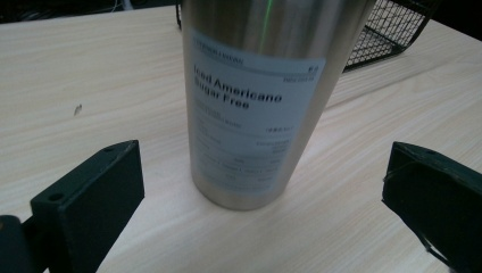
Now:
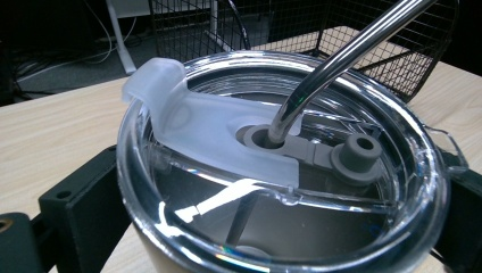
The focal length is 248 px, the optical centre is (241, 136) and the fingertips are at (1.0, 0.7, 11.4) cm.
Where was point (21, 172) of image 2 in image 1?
[50, 71]
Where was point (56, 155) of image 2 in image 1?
[80, 62]
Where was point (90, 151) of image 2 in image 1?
[112, 62]
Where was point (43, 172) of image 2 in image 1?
[70, 73]
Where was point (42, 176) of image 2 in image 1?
[69, 76]
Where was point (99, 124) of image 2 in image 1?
[119, 43]
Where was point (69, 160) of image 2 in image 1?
[93, 67]
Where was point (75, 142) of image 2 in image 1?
[97, 55]
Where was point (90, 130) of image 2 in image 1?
[110, 46]
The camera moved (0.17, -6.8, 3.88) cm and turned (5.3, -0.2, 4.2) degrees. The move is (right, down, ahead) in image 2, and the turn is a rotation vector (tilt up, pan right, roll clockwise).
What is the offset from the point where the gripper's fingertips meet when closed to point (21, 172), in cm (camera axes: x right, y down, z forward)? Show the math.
Same point in image 1: (50, 71)
Lens distortion: small
Without the rotation = (50, 71) rotated by (-5.3, 0.2, -4.2) degrees = (51, 109)
Parallax in y = 109 - 172 = -63 px
Pixels from centre = 109 - 136 = -27 px
Depth = (focal length × move down - pixels from centre × move ahead) / parallax = (248 × (-6.8) - (-27) × 3.88) / (-63) = (-1686.4 - (-104.76)) / (-63) = -1581.64 / (-63) = 25.1 cm
Right of the camera ≈ -22.6 cm
Down from the camera ≈ 3.6 cm
From the fingertips = (right, down, depth) - fingertips = (-22.6, 3.6, 25.1) - (1.0, 0.7, 11.4) = (-23.6, 2.9, 13.7) cm
Between the fingers? no
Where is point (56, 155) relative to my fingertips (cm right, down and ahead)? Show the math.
Same point in image 1: (80, 62)
Lens distortion: small
Without the rotation = (80, 62) rotated by (-5.3, 0.2, -4.2) degrees = (80, 98)
Parallax in y = 98 - 155 = -57 px
Pixels from centre = 98 - 136 = -38 px
Depth = (focal length × move down - pixels from centre × move ahead) / parallax = (248 × (-6.8) - (-38) × 3.88) / (-57) = (-1686.4 - (-147.44)) / (-57) = -1538.96 / (-57) = 27.0 cm
Right of the camera ≈ -20.4 cm
Down from the camera ≈ 2.0 cm
From the fingertips = (right, down, depth) - fingertips = (-20.4, 2.0, 27.0) - (1.0, 0.7, 11.4) = (-21.4, 1.3, 15.6) cm
Between the fingers? no
